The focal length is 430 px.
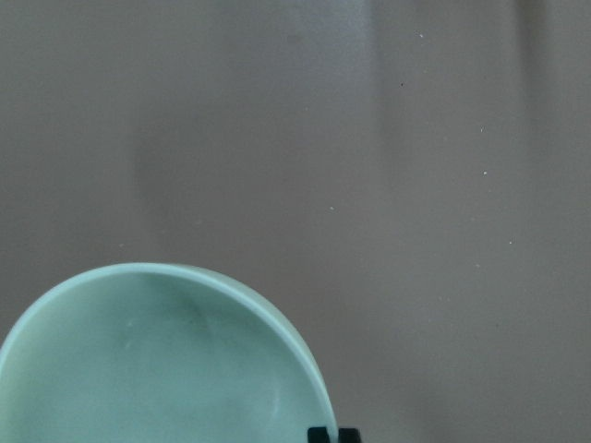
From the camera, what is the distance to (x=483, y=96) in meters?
0.36

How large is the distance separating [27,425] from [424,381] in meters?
0.31

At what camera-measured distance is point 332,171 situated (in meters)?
0.38

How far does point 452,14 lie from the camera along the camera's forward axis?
364 mm

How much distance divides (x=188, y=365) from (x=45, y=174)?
0.30 meters

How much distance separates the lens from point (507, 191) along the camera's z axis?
36.7 cm

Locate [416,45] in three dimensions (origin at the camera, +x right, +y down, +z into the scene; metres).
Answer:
(0.104, -0.151, 0.369)

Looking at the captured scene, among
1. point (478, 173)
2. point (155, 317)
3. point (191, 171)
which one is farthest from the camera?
point (191, 171)

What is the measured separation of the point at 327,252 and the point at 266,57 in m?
0.18

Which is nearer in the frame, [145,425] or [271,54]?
[145,425]

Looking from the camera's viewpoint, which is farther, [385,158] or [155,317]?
[385,158]

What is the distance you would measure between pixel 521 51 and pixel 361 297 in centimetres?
25.1

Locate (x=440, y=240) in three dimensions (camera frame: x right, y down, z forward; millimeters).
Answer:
(126, 18, 375)

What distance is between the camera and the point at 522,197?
366 mm

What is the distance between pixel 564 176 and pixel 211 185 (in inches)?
12.11

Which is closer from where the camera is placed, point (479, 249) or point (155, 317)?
point (155, 317)

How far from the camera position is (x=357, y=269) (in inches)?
15.11

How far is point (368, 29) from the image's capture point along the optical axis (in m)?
0.37

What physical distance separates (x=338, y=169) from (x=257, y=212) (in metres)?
0.08

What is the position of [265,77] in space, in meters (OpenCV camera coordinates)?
(-0.028, -0.129, 0.383)

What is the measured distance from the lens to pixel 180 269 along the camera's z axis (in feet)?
0.65

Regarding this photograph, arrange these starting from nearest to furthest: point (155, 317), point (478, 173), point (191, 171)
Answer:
1. point (155, 317)
2. point (478, 173)
3. point (191, 171)

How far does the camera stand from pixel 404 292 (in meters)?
0.38
